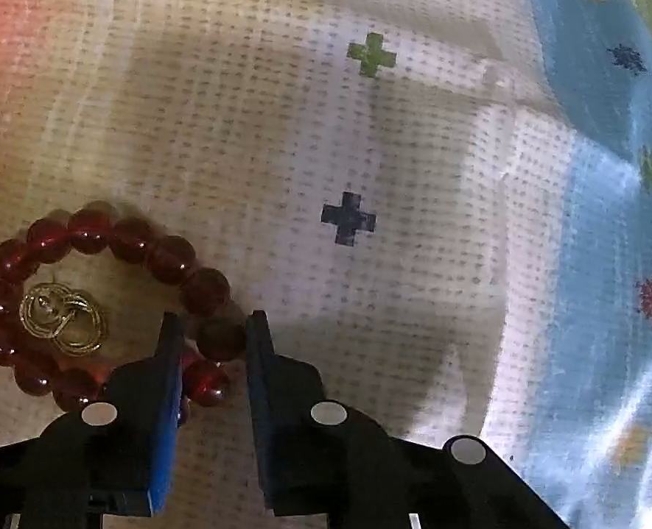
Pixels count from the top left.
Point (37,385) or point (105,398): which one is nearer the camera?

Point (105,398)

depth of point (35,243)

10.9 cm

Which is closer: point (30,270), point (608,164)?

Point (30,270)

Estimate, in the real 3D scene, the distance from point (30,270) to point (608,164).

21.1 cm

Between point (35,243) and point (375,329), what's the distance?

9.9 cm

